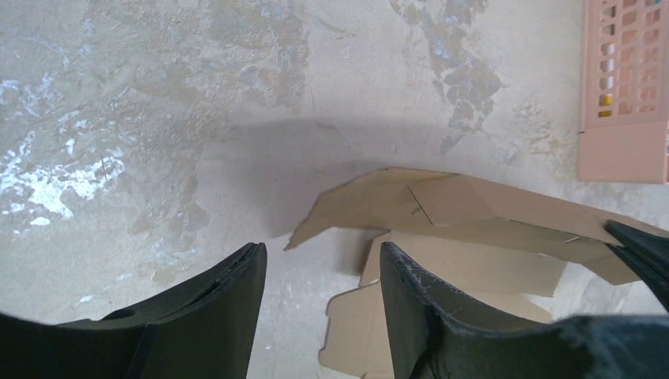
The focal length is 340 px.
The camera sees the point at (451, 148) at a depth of 13.2 inches.
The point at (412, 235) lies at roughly 12.1 inches from the camera.
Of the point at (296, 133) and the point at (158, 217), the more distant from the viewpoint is the point at (296, 133).
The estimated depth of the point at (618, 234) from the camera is 8.8 inches.
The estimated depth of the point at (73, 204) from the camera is 7.8 inches.
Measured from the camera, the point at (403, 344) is 3.8 inches away.
